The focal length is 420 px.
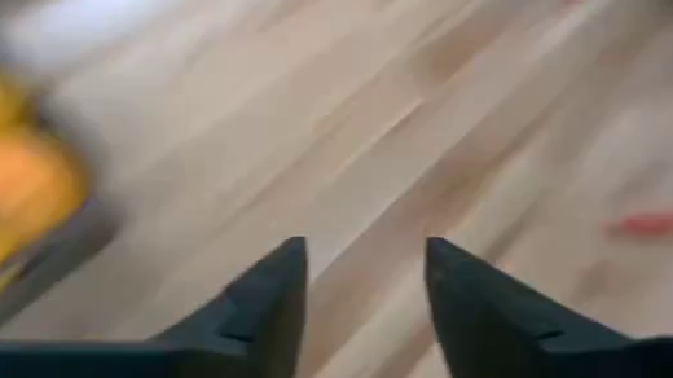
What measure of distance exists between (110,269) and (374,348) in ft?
0.582

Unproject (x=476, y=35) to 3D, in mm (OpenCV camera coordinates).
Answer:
(133, -146, 396)

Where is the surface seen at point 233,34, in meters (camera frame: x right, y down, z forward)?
(-0.084, -0.126, 0.339)

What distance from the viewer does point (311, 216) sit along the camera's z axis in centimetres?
30.1

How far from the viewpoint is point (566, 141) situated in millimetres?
375

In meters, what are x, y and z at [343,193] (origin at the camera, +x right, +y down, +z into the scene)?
(0.005, 0.003, 0.312)

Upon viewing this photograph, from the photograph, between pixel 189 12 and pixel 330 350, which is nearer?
pixel 330 350

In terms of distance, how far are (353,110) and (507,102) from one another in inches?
5.74

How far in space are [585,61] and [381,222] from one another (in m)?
0.283

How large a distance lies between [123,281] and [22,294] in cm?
5.2

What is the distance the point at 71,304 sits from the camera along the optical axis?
25.0cm

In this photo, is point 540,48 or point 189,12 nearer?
point 189,12

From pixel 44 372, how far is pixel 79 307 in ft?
0.848

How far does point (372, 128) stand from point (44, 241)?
0.230 m

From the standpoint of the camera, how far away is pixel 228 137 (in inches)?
12.10

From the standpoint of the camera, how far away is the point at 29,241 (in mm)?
207

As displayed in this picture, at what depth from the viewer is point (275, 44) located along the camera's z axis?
34.3 centimetres

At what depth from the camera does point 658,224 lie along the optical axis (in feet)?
1.197

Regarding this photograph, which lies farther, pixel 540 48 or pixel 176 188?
pixel 540 48

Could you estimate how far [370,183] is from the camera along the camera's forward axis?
12.59 inches

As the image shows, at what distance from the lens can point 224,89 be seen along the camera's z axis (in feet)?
1.050

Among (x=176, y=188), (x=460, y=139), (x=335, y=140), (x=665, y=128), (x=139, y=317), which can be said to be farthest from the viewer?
(x=665, y=128)

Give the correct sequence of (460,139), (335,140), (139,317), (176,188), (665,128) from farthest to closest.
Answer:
(665,128)
(460,139)
(335,140)
(176,188)
(139,317)
